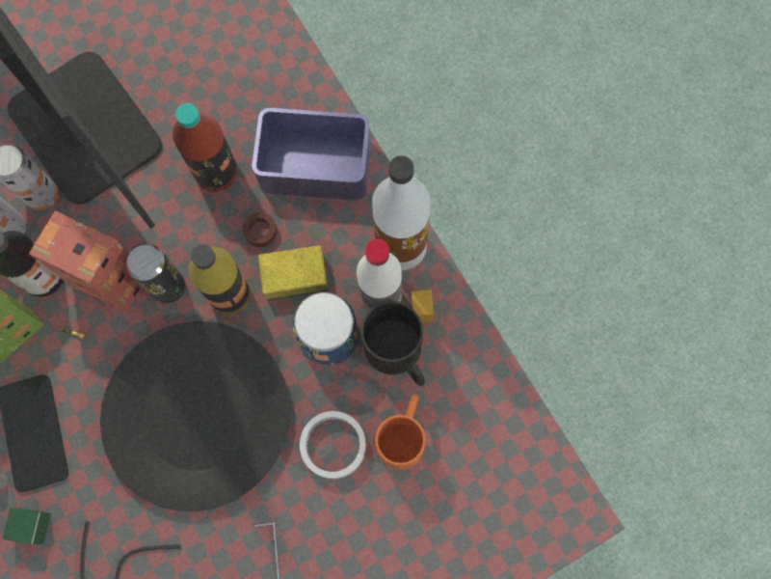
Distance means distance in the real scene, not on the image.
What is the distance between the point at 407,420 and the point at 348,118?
0.454 meters

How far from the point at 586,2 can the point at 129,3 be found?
1235 millimetres

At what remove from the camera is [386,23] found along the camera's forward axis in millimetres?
2265

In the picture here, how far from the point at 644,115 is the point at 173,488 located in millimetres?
1474

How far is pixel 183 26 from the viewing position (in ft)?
4.830

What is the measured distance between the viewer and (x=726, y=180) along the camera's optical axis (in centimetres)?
214.0

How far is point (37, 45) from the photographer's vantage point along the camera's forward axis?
146.7 centimetres

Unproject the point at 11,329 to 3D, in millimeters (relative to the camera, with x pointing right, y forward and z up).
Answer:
(-527, 1280, -56)

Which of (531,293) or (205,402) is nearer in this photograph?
(205,402)

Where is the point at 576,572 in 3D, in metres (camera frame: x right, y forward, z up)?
(0.403, 1.915, -0.595)

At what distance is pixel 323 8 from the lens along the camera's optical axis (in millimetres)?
2279

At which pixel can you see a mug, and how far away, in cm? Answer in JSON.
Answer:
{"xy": [393, 339], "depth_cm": 132.6}

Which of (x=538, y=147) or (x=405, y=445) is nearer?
(x=405, y=445)

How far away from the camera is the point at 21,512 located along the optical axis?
123.3 centimetres

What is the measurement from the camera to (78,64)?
144.6 cm

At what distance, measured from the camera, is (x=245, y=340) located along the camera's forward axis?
131.6 cm

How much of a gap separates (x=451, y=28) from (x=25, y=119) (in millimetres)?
1171

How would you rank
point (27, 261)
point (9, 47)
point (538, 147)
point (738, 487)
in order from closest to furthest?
point (9, 47), point (27, 261), point (738, 487), point (538, 147)

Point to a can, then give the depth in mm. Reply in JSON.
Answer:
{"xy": [26, 179], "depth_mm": 1290}
